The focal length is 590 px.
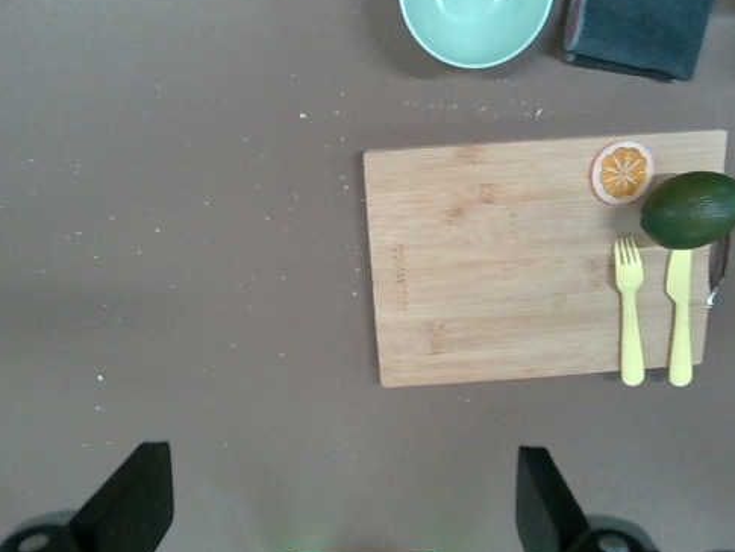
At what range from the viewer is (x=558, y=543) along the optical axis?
115mm

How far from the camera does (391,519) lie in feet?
2.213

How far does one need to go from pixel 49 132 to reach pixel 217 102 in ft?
0.516

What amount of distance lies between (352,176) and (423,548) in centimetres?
43.9

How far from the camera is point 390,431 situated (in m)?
0.634

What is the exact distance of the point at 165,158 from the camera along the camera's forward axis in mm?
539

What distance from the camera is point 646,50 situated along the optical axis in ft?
1.565

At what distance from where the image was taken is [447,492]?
0.660 metres

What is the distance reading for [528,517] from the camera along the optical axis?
13.7cm

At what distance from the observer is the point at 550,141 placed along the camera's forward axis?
0.511 meters

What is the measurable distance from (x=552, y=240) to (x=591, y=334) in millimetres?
108

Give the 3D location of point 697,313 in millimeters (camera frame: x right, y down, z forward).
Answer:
(325, 36, 564)

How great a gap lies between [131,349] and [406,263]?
29.5cm

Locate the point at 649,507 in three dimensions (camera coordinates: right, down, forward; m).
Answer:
(0.321, 0.262, 0.664)

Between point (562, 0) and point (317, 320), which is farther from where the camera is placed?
point (317, 320)

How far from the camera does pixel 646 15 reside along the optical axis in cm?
47.0

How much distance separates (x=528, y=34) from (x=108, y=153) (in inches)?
15.09

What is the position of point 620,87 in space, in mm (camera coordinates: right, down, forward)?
(227, -169, 508)

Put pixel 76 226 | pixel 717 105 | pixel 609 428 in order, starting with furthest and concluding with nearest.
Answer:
pixel 609 428
pixel 76 226
pixel 717 105

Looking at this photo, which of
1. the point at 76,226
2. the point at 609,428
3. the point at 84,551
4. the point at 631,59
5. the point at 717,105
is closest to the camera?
the point at 84,551

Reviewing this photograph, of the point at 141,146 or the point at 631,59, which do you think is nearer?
the point at 631,59

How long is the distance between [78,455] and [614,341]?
57.8cm

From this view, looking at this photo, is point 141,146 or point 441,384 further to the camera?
point 441,384
